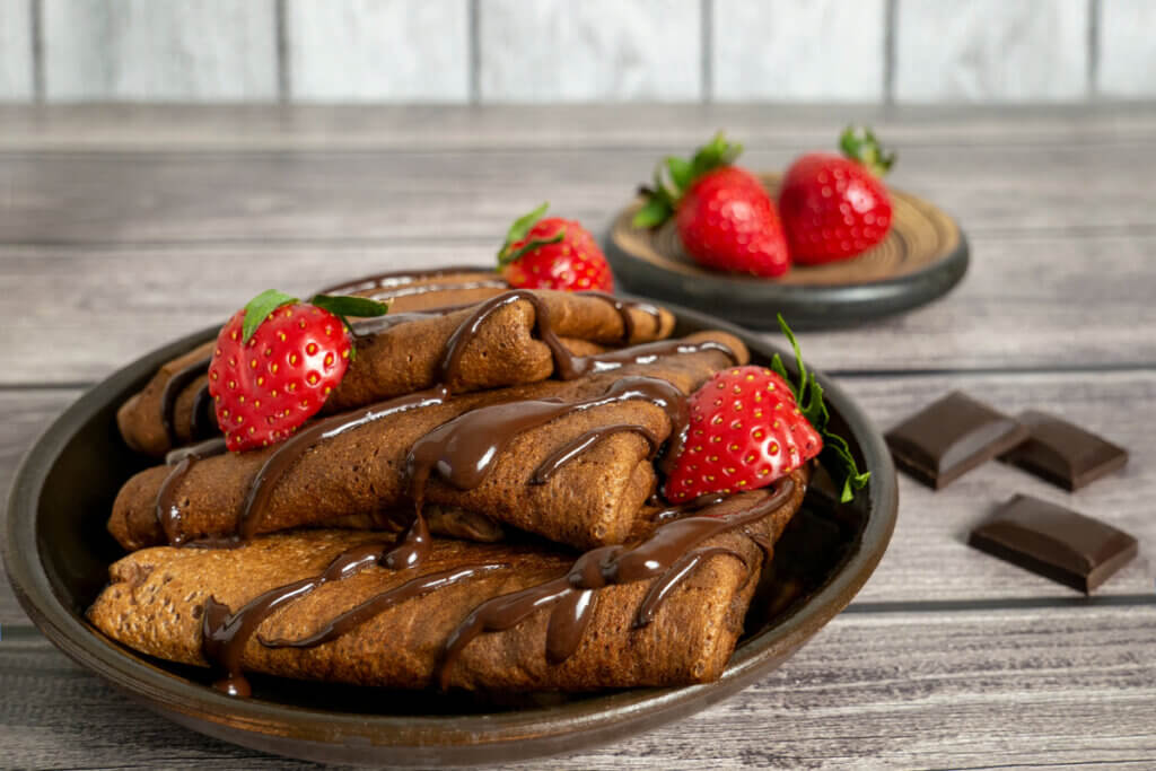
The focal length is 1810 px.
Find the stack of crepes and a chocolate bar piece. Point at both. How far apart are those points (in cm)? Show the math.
Stack of crepes: pixel (447, 507), depth ≈ 39.0 cm
Chocolate bar piece: pixel (1054, 542), depth ≈ 43.3 cm
Gap across the image ≈ 14.2 cm
Depth gap = 43.3 - 39.0 = 4.3 cm
Distance = √(gap across the image² + depth gap²) = √(14.2² + 4.3²) = 14.8 cm
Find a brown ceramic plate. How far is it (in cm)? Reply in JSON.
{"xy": [804, 289], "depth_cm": 54.4}
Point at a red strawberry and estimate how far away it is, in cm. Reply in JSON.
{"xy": [758, 431], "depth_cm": 39.9}
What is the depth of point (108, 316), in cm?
57.7
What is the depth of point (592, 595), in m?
0.359
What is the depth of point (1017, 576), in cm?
43.7
